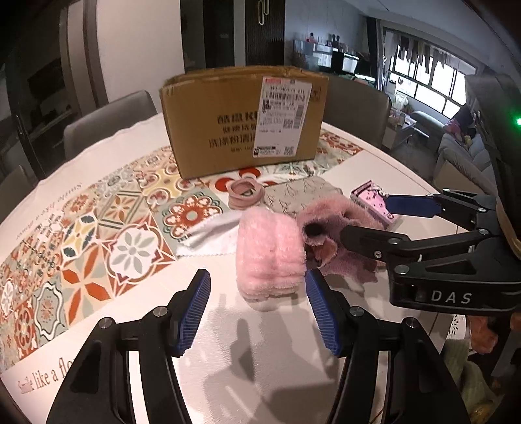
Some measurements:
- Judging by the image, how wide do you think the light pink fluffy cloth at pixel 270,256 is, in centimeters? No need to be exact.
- ~5 cm
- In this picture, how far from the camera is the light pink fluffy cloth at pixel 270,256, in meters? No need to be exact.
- ~0.15 m
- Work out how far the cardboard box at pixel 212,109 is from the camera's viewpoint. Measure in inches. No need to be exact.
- ~9 in
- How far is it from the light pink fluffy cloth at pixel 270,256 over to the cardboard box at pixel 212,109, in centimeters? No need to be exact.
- ~19 cm
